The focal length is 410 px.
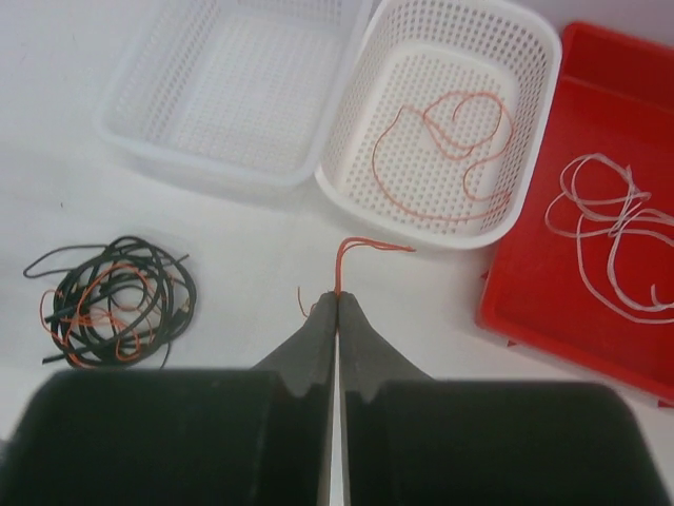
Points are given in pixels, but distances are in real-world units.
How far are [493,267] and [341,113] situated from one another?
25.1 cm

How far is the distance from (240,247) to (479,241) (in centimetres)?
28.6

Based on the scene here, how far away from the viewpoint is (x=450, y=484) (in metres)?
0.029

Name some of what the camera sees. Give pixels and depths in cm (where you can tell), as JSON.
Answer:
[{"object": "thin orange-red wire", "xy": [360, 241]}, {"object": "perforated white plastic basket", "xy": [537, 85], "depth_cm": 52.4}]

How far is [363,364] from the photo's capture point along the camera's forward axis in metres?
0.083

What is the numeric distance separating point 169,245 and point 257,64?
29.3cm

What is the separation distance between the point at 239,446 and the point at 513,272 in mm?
521

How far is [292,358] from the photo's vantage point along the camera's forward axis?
0.087 metres

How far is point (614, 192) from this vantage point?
21.17 inches

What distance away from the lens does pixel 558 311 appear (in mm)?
487

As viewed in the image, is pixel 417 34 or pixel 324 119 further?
pixel 417 34

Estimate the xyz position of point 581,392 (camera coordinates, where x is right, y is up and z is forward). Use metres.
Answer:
(0.020, -0.011, 0.033)

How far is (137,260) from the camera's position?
497 mm

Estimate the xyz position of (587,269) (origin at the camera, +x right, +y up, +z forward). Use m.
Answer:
(0.307, -0.014, 0.503)

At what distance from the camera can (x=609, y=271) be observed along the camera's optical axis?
501 mm

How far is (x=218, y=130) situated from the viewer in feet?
1.849

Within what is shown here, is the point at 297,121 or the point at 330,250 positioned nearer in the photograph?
the point at 330,250

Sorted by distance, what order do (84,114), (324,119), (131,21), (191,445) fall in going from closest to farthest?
(191,445) → (324,119) → (84,114) → (131,21)
